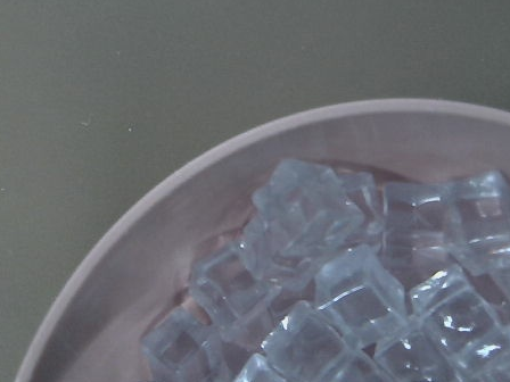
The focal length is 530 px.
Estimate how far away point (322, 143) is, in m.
0.195
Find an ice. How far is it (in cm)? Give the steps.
Location: (359, 296)
Edges: (329, 261), (390, 332)
Size in the image = √((390 - 329)² + (332 - 261)²) = 94 px
True size ≈ 2.9 cm
Distance = focal length · true size / size in the image = 530 · 2.9 / 94 = 16.4 cm
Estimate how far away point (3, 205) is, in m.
0.225
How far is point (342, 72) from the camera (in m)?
0.236
